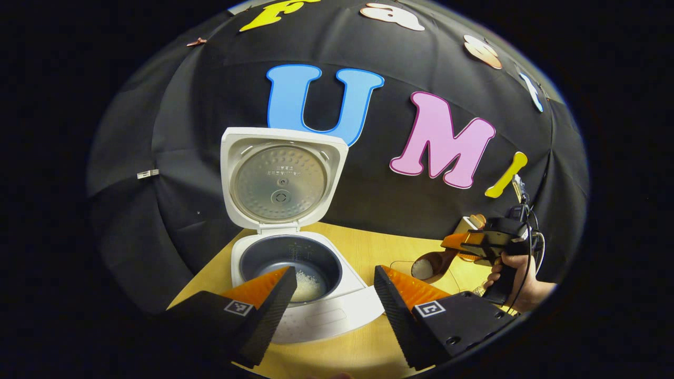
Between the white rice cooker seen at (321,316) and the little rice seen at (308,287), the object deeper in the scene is the little rice.
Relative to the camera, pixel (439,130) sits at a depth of 41 centimetres.
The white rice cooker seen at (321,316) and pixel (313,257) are 23 centimetres apart.
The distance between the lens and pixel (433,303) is 6 centimetres.
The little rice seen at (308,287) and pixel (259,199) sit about 26 centimetres from each other.
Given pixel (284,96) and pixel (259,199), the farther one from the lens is pixel (284,96).
